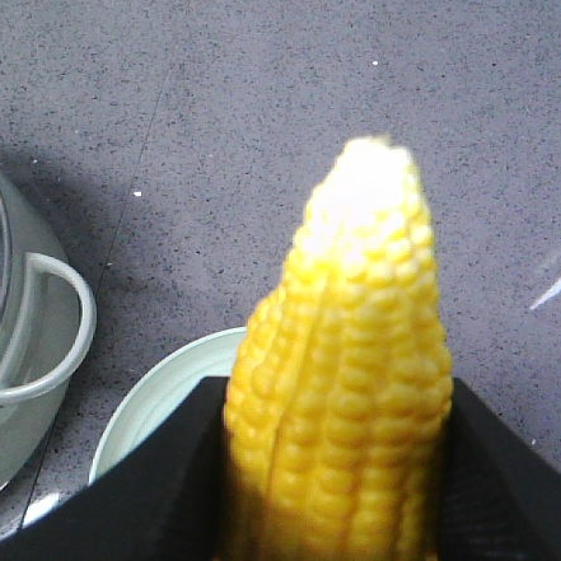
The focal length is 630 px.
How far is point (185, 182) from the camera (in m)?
0.461
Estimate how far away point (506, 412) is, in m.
0.419
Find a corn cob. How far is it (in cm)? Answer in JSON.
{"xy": [339, 403], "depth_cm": 9.1}
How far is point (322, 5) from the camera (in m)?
0.546
